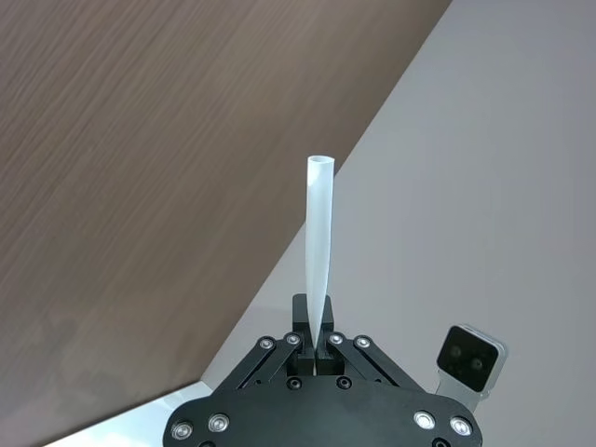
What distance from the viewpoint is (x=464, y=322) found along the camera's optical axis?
0.67 meters

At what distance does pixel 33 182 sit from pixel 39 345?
0.17 metres

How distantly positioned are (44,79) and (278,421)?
22.8 centimetres

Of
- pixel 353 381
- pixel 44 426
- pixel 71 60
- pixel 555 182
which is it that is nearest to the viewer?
pixel 353 381

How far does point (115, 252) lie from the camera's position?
0.35m

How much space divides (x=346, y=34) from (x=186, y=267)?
377 millimetres

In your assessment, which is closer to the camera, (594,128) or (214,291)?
(214,291)

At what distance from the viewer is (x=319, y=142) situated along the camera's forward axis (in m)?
0.62

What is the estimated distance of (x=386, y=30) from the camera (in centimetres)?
59.5

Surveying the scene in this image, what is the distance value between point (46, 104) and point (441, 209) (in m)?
0.67

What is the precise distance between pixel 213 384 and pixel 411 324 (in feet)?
1.41

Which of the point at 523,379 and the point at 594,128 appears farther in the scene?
the point at 594,128

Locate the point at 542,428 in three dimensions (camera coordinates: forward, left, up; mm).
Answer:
(614, -415, -344)

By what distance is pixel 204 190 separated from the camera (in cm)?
41.3

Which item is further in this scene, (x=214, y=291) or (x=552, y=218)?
(x=552, y=218)

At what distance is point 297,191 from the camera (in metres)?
0.66

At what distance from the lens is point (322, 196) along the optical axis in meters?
0.13

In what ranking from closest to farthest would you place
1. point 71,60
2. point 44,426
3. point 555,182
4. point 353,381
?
point 353,381 → point 71,60 → point 44,426 → point 555,182

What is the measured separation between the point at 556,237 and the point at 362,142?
0.41m

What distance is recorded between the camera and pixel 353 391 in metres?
0.11

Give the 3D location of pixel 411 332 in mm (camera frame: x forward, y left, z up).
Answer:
(697, -217, -205)

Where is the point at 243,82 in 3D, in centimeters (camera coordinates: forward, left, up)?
(36.6, 5.4, 14.3)

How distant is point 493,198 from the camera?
0.70m
